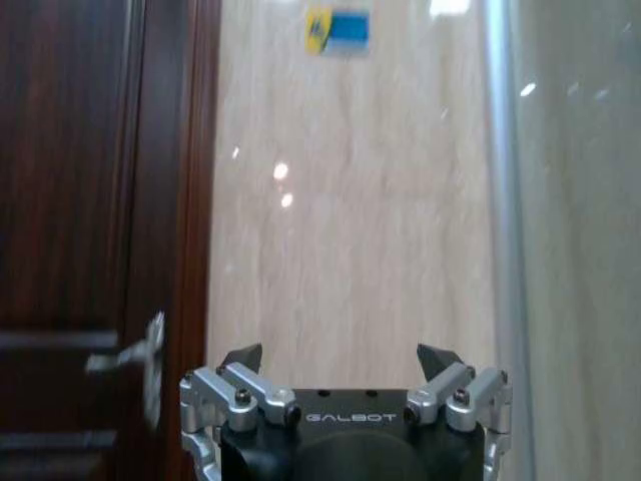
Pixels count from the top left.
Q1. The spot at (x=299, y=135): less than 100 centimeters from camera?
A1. Yes

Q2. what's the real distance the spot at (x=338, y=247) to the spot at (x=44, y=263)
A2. Just about 57.2 centimeters.

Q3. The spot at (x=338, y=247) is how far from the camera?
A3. About 64.2 centimeters from the camera.

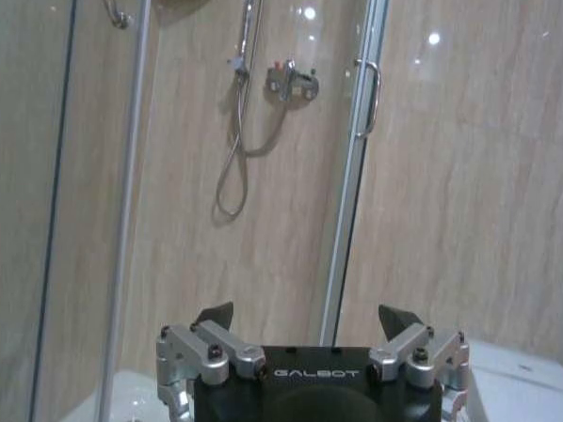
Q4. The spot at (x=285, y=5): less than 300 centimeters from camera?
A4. Yes

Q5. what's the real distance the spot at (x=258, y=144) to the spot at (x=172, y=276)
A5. Just about 55.9 centimeters.

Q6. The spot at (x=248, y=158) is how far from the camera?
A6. About 128.3 centimeters from the camera.

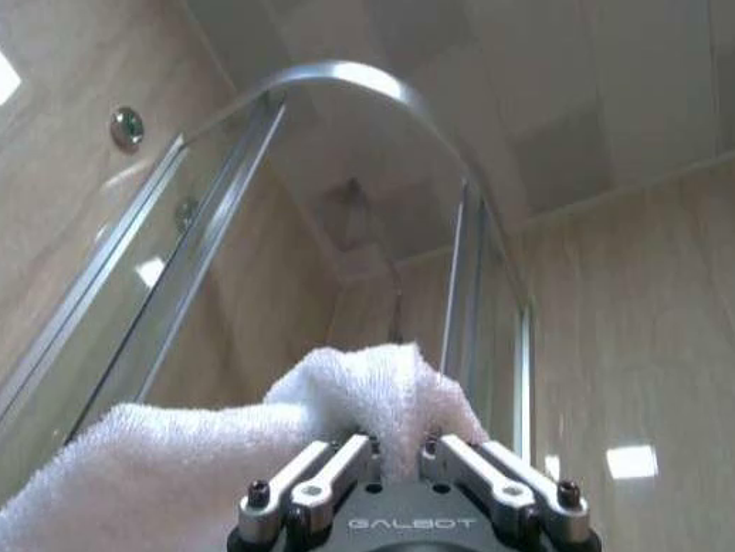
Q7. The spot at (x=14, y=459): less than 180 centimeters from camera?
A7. Yes

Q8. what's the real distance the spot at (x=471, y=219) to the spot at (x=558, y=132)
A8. Just about 56.6 centimeters.

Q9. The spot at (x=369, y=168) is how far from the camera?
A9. About 186.4 centimeters from the camera.

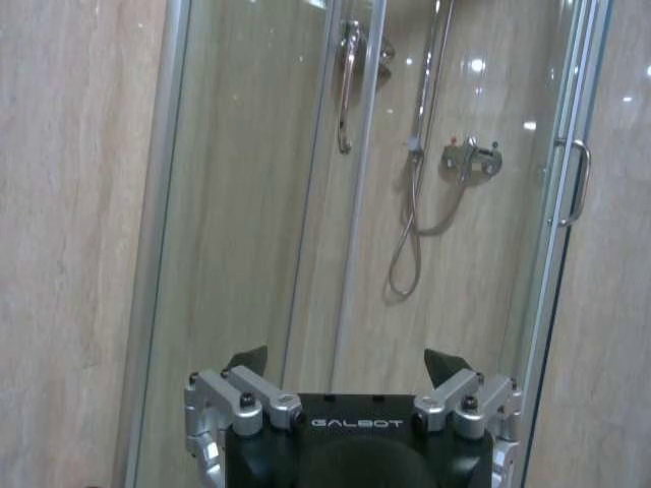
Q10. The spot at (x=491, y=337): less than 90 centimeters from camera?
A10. No

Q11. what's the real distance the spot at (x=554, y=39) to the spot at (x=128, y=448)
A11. Just about 155.5 centimeters.

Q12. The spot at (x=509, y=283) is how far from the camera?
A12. About 121.4 centimeters from the camera.

